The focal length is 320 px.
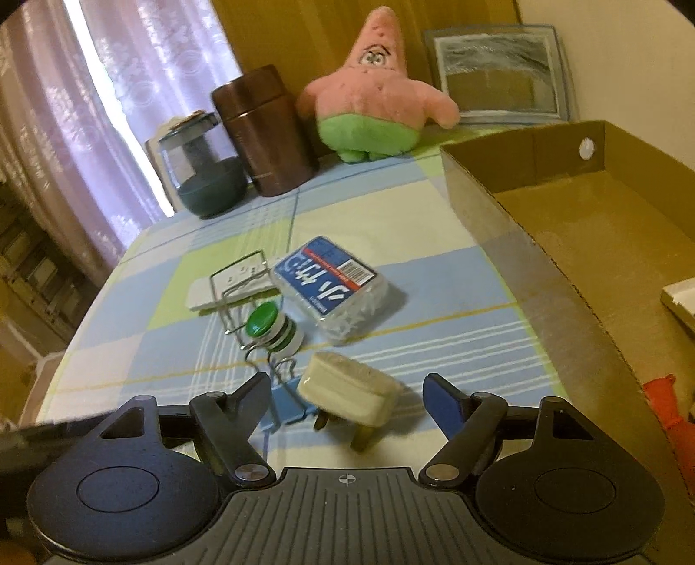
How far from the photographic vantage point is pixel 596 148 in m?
0.249

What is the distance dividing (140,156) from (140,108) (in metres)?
0.236

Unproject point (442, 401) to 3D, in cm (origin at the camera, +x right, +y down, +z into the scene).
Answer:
(3.4, 3.6, 11.0)

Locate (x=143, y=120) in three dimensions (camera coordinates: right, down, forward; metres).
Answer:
(-0.917, -0.812, 1.081)

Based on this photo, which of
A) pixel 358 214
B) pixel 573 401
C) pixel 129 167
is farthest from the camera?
pixel 129 167

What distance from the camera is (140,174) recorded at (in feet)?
4.042

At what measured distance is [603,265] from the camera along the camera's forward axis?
187 mm

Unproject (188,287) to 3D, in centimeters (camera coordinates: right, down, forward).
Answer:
(-18.8, -1.6, 35.3)

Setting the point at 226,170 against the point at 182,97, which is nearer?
the point at 226,170

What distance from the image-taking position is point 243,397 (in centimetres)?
10.8

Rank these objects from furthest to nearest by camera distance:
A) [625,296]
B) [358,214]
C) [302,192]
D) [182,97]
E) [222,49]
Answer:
[182,97]
[222,49]
[302,192]
[358,214]
[625,296]

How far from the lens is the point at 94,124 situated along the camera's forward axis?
1.012m

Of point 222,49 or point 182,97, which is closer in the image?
point 222,49

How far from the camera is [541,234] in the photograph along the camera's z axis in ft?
0.754

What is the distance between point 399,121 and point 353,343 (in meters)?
0.314

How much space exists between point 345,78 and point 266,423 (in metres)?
0.420

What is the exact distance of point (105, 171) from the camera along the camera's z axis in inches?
46.69

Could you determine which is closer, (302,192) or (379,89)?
(379,89)

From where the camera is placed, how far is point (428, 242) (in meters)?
0.273

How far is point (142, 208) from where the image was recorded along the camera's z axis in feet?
4.457

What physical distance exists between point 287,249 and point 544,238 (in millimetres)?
251

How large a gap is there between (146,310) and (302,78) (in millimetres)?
419

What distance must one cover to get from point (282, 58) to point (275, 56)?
0.012 meters
